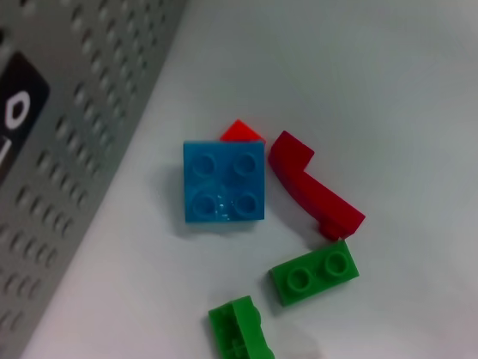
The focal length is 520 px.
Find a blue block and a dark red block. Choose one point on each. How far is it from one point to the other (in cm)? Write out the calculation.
Blue block: pixel (224, 173), depth: about 19.8 cm
Dark red block: pixel (340, 220), depth: about 20.2 cm
Difference across the image: about 4.8 cm
Depth difference = 20.2 - 19.8 = 0.4 cm
Distance = sqrt(difference across the image^2 + depth difference^2) = sqrt(4.8^2 + 0.4^2) = 4.8 cm
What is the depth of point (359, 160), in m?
0.223
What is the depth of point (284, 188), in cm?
21.6
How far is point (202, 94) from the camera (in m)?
0.223
